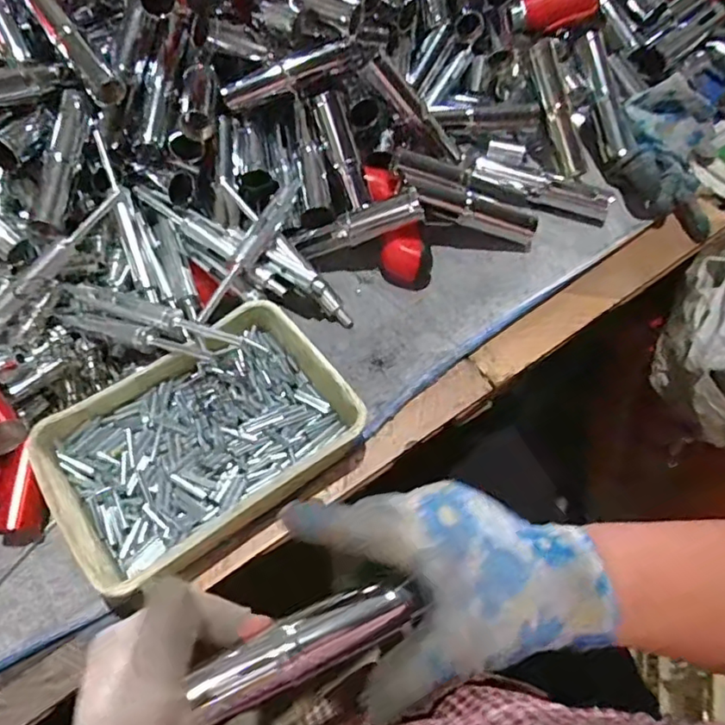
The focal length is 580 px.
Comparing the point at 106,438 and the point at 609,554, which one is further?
the point at 106,438

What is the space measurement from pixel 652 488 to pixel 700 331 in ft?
1.10

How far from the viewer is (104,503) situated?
14.72 inches

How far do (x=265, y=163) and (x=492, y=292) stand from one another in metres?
0.23

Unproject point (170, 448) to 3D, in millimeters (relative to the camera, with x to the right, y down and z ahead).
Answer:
(-134, 60, 394)

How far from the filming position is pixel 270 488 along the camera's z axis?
1.200 ft

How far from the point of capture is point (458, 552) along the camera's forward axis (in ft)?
0.90

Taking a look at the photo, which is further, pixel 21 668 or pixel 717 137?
pixel 717 137

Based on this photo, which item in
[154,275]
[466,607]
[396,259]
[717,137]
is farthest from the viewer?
[717,137]

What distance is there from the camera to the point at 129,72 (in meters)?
0.47

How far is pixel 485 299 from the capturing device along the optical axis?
50.6 centimetres

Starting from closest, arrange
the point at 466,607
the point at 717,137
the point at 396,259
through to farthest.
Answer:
the point at 466,607
the point at 396,259
the point at 717,137

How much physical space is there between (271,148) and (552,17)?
300mm

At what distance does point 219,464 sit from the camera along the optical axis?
0.39 m

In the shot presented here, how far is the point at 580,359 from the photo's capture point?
0.86 m

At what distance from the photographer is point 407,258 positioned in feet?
1.62

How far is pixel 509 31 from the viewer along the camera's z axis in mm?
583

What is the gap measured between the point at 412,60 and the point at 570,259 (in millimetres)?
243

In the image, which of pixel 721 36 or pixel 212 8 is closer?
pixel 212 8

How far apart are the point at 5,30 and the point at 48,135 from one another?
85 millimetres

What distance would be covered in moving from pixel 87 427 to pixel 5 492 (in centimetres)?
6.6

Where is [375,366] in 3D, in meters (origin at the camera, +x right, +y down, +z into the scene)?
(0.009, 0.004, 0.462)

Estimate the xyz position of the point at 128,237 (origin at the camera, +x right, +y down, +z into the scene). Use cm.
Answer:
(-18.6, -9.9, 44.8)
